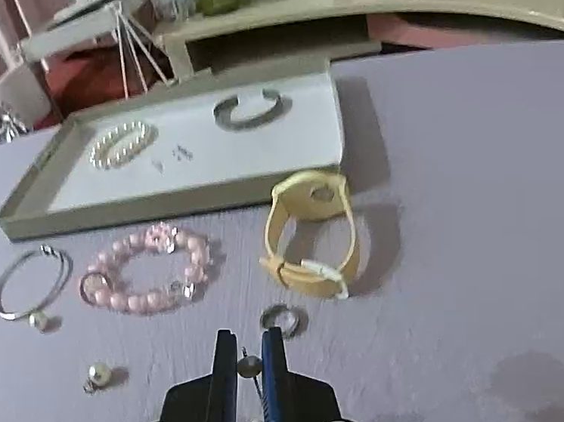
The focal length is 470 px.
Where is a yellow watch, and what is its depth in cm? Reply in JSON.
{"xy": [311, 195], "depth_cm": 28.7}
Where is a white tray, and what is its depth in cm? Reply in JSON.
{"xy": [63, 195], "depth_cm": 42.2}
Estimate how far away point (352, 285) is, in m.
0.259
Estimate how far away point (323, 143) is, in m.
0.374
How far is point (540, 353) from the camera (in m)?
0.193
